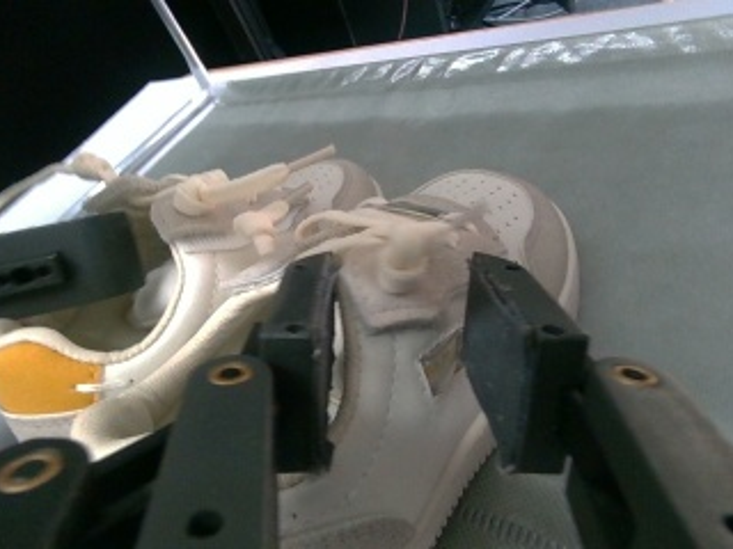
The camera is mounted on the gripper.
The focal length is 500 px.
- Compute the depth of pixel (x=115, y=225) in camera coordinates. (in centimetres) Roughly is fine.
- approx. 13 cm
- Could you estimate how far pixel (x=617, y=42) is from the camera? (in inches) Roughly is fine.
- approx. 10 in
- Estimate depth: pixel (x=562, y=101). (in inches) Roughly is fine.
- approx. 9 in
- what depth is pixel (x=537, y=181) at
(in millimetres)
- approx. 204 mm
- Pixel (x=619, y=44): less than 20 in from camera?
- yep
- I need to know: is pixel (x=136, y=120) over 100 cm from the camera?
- nope
